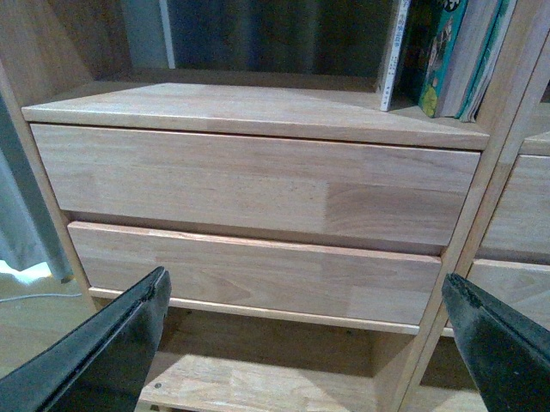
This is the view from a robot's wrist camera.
Question: What's the distance from my viewpoint to the point at (441, 166) in centimetres?
Answer: 38 centimeters

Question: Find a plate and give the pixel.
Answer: not found

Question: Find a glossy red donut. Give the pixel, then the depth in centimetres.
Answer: not in frame

Question: Which is nearer to the camera, would you say: the point at (512, 358) or the point at (399, 176)?
Answer: the point at (512, 358)

Question: Find any drawer fronts and give the pixel.
Answer: (249, 184)

